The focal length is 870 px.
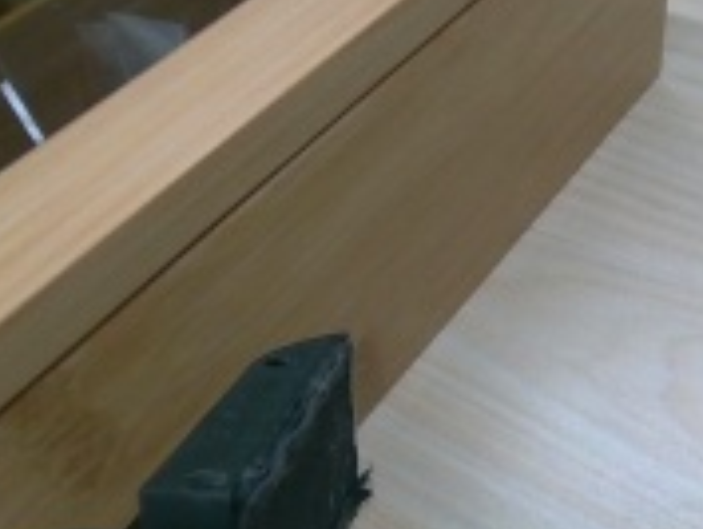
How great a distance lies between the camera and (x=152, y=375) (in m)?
0.142

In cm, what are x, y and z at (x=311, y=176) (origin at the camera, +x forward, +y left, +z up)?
(15.4, 0.6, 1.5)

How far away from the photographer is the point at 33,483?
0.433ft

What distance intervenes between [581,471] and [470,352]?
0.137 ft

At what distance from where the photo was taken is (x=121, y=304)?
132 mm

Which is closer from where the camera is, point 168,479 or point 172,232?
point 168,479

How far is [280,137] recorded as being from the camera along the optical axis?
144mm

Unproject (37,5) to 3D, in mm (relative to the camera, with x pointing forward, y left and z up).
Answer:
(196, 61, 52)

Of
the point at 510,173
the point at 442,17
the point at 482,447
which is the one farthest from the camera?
the point at 510,173

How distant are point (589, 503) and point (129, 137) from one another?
112mm

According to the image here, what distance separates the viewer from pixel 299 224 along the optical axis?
15.7 centimetres

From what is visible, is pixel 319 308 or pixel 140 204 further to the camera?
pixel 319 308

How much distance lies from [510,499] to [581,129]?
0.108 m

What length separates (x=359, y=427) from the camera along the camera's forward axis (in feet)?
0.652

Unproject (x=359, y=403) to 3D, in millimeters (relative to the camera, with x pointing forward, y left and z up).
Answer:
(196, -2, -31)

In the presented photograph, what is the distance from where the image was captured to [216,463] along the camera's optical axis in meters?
0.073

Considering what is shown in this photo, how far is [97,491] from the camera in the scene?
0.142 meters

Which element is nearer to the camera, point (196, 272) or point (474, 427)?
point (196, 272)

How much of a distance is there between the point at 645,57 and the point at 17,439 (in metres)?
0.199

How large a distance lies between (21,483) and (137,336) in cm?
2.5

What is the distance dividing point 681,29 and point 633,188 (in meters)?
0.080

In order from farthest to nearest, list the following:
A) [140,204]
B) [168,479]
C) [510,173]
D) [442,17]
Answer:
[510,173] → [442,17] → [140,204] → [168,479]

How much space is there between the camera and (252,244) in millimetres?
149
